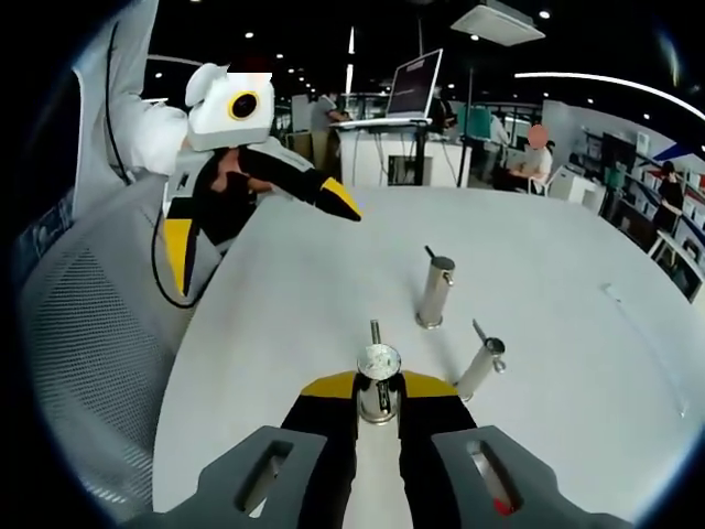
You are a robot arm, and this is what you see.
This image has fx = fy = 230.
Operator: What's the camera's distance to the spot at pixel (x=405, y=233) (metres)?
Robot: 0.351
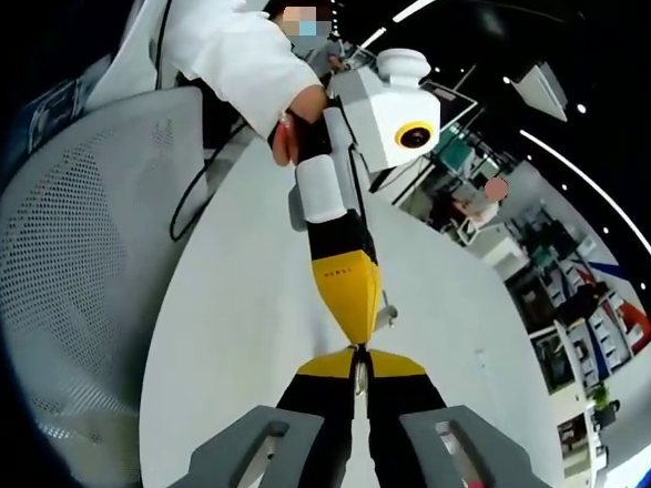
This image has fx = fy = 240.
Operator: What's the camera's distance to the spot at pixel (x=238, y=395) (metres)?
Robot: 0.177
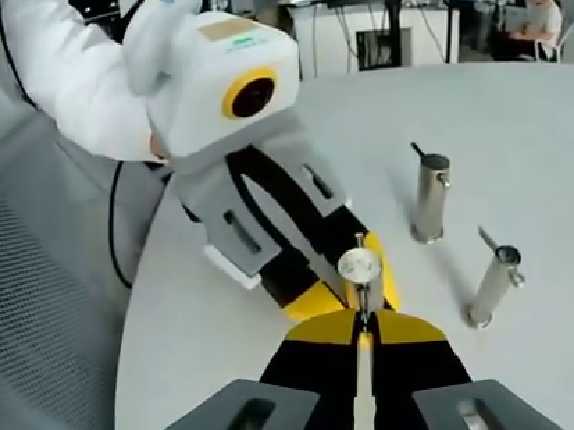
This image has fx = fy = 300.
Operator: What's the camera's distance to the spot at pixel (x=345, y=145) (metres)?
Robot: 0.319
